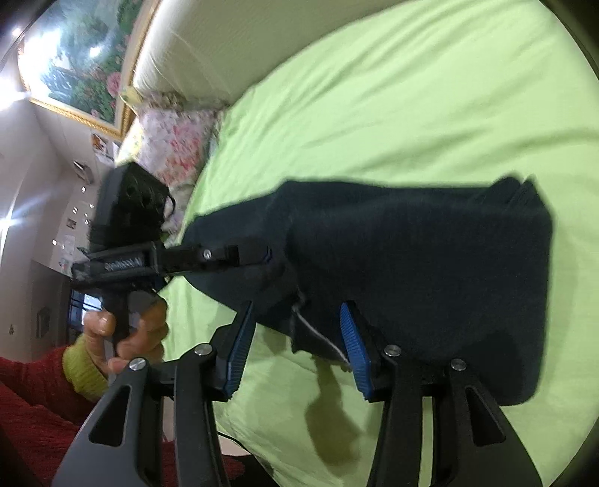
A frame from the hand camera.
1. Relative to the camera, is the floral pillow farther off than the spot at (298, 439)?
yes
